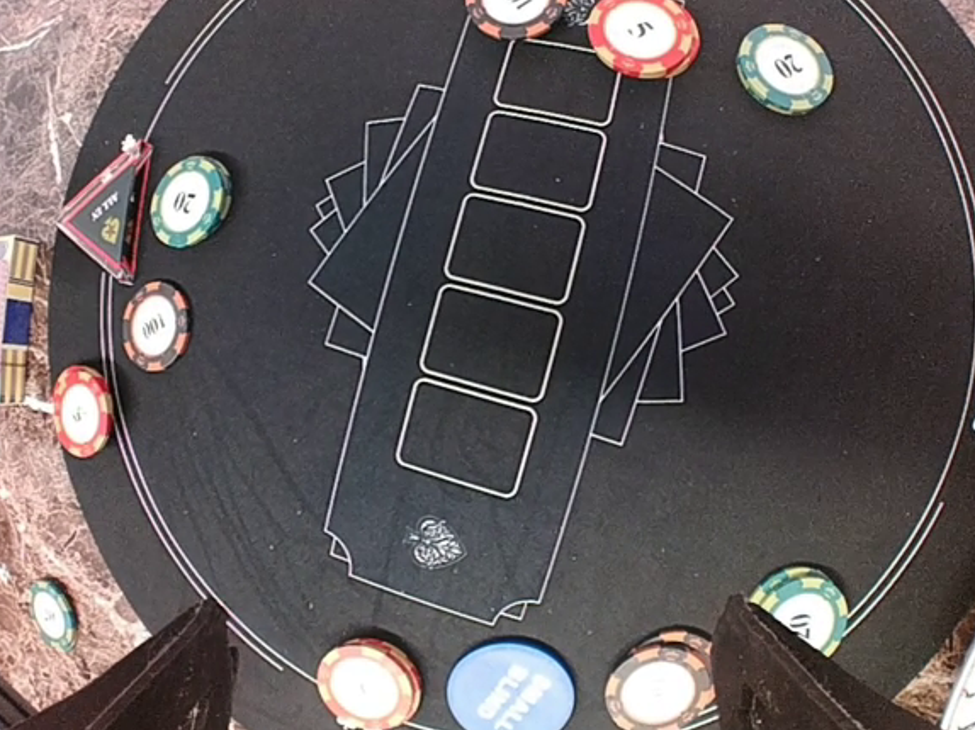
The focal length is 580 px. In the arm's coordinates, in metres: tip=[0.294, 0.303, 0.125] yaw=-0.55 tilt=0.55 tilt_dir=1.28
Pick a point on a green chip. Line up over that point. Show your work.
Green chip: at (783, 68)
Going straight down, the gripper lands at: (524, 520)
Gap right in the image ≈ 0.109 m
Gap up in the image ≈ 0.167 m
Image right, in the arm's axes = (cos(yaw), sin(yaw)) = (cos(-0.55), sin(-0.55)) = (0.853, -0.523)
Image up, in the arm's axes = (-sin(yaw), cos(yaw)) = (0.523, 0.853)
Move = gap right · image right + gap up · image up = 0.109 · (0.853, -0.523) + 0.167 · (0.523, 0.853) = (0.180, 0.085) m
Goal = tip + move = (0.294, 0.303) + (0.180, 0.085) = (0.474, 0.388) m
Distance to move = √(0.180² + 0.085²) = 0.199 m
Lined up to begin with (within 0.02 m)? 0.199 ≥ 0.02, so no
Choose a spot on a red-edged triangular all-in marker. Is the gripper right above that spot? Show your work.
Red-edged triangular all-in marker: at (104, 214)
Going straight down, the gripper lands at: (524, 520)
Gap right in the image ≈ -0.197 m
Gap up in the image ≈ 0.132 m
Image right, in the arm's axes = (cos(yaw), sin(yaw)) = (cos(-0.55), sin(-0.55)) = (0.853, -0.523)
Image up, in the arm's axes = (-sin(yaw), cos(yaw)) = (0.523, 0.853)
Move = gap right · image right + gap up · image up = -0.197 · (0.853, -0.523) + 0.132 · (0.523, 0.853) = (-0.099, 0.216) m
Goal = tip + move = (0.294, 0.303) + (-0.099, 0.216) = (0.195, 0.519) m
Distance to move = √((-0.099)² + 0.216²) = 0.238 m
Lined up (within 0.02 m)? 0.238 ≥ 0.02, so no
